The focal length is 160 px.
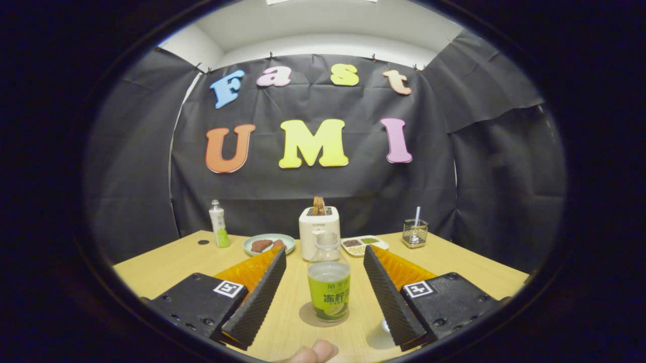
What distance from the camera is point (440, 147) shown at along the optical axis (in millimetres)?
799

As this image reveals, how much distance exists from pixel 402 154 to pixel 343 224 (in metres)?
0.518

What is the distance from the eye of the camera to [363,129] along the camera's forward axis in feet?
2.612

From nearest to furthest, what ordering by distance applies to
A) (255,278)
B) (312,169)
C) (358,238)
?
1. (255,278)
2. (358,238)
3. (312,169)

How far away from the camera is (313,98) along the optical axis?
2.595 feet

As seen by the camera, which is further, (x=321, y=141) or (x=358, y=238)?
(x=321, y=141)

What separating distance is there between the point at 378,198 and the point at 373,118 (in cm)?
49.6

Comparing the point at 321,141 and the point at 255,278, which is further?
the point at 321,141

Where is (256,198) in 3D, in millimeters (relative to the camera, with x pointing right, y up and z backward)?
(-345, -78, -730)

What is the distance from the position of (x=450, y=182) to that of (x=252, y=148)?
115.2 cm

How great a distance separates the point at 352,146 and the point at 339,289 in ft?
2.387

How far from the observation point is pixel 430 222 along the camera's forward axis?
787mm

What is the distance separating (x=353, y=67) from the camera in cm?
81.4

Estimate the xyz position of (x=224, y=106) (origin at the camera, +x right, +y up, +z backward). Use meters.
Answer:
(-0.640, 0.559, -0.733)

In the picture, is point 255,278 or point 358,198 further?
point 358,198

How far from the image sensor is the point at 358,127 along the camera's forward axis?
0.796 meters

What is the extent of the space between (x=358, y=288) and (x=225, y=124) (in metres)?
1.041

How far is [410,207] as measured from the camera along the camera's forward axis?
787 mm

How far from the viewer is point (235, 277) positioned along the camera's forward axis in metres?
0.080

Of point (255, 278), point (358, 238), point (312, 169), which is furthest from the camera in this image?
point (312, 169)

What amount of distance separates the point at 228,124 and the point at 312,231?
2.642ft

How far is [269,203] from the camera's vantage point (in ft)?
2.410

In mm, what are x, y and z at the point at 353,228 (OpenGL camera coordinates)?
(126, -245, -760)
